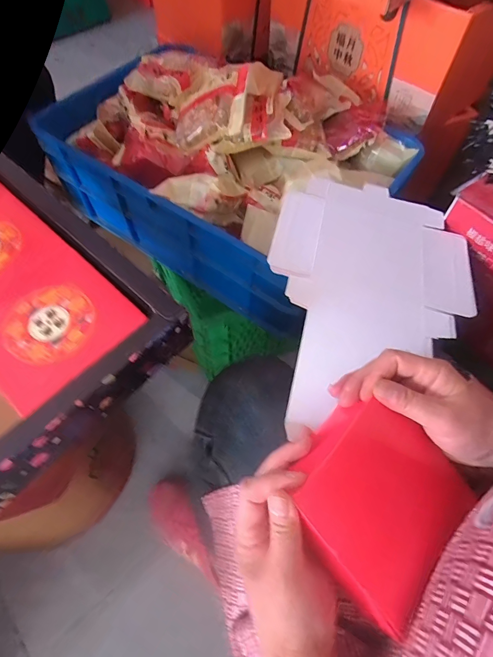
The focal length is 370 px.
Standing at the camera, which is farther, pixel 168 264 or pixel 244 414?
pixel 168 264

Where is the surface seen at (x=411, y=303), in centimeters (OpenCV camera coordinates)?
(18.3, -2.8, 40.7)

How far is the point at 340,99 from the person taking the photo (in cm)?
58.4

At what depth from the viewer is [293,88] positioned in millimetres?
557

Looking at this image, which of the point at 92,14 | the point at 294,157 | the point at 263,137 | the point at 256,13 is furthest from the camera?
the point at 92,14

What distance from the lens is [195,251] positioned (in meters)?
0.53

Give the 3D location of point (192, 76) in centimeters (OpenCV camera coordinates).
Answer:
(-8.9, -41.4, 60.5)

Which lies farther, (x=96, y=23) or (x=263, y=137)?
(x=96, y=23)

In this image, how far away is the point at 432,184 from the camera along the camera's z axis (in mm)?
790

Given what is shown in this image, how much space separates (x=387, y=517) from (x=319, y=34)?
0.73m

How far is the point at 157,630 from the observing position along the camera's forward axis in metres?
0.60

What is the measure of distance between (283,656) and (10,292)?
362 mm

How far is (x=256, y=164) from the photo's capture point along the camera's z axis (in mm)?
568

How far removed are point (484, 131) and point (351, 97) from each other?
0.723ft

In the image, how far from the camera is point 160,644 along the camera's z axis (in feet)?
1.95

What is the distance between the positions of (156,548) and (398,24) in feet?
2.99

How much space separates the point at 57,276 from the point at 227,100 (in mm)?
346

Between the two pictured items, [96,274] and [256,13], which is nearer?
[96,274]

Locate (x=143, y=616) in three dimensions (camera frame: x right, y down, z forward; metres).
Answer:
(-0.170, 0.478, 0.611)

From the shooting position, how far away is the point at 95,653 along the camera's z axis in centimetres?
58.3

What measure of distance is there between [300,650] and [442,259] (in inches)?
16.12

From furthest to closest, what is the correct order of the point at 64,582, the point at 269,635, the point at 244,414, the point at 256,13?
1. the point at 256,13
2. the point at 64,582
3. the point at 244,414
4. the point at 269,635

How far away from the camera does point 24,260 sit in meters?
0.37
